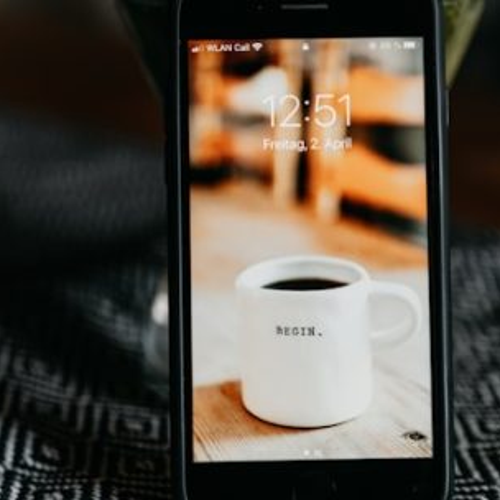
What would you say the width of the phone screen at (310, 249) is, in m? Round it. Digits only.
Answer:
0.06
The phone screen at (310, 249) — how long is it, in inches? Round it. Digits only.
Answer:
4
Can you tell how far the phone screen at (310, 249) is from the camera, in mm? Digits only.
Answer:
421
